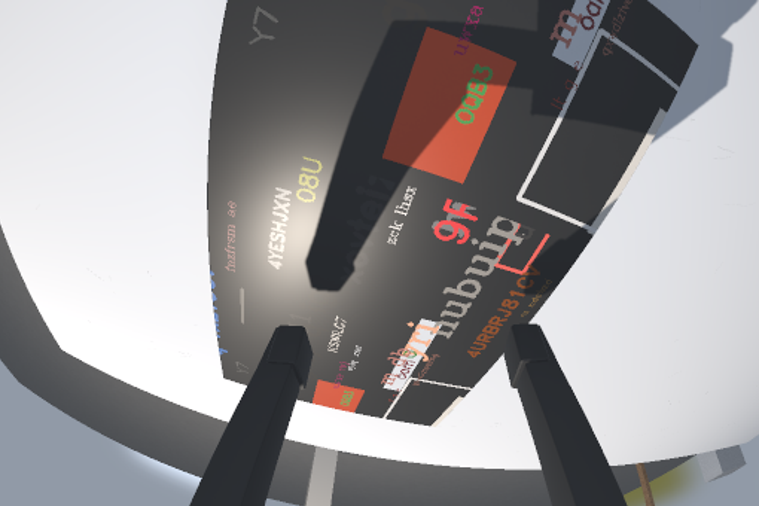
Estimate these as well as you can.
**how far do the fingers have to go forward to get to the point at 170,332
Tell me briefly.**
About 6.2 cm, forward only.

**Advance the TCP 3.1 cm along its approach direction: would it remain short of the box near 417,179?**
No

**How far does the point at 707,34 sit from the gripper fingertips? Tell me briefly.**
The point at 707,34 is 18.5 cm away.

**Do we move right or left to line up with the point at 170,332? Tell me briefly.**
Easy: left.

